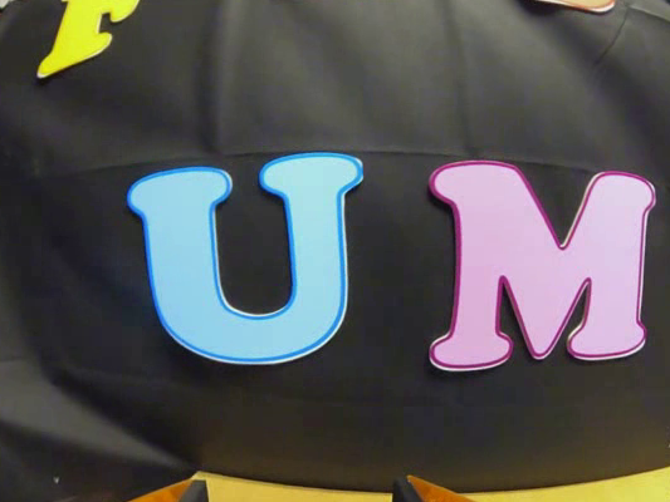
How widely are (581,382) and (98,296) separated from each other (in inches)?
30.09

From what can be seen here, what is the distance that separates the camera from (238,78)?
513mm

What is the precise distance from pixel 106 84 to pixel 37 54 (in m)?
0.270

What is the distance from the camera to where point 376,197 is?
0.501 meters

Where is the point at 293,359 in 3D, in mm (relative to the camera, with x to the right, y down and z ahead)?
(-57, 170, 534)

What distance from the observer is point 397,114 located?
49.5 cm

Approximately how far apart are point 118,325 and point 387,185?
462 millimetres

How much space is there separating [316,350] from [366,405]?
0.124m

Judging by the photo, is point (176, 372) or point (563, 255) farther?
point (176, 372)

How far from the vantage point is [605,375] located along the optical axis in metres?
0.486

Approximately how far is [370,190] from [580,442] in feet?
1.889

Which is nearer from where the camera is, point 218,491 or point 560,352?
point 560,352

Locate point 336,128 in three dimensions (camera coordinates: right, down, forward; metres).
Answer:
(0.004, -0.182, 0.502)

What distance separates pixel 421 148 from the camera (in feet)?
1.617

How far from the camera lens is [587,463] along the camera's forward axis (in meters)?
0.516

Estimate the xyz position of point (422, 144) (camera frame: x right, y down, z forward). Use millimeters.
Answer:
(113, -156, 492)

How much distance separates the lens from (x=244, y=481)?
622mm

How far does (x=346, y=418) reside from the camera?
0.548 metres

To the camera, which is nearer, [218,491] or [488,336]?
[488,336]

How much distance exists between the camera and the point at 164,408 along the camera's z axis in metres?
0.573

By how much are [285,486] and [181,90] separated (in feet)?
2.544
